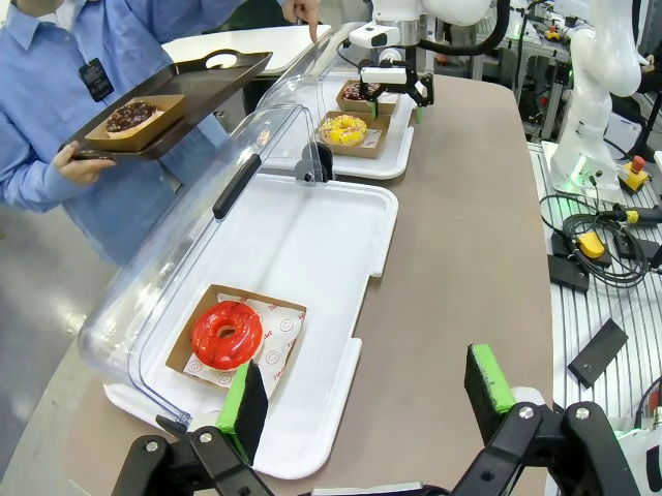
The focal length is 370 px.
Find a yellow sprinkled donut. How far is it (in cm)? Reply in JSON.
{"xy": [343, 129], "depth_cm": 72.8}
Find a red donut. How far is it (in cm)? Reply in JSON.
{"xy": [229, 336], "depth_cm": 43.8}
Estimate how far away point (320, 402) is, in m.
0.408
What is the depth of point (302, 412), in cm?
40.0
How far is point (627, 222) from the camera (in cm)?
72.5
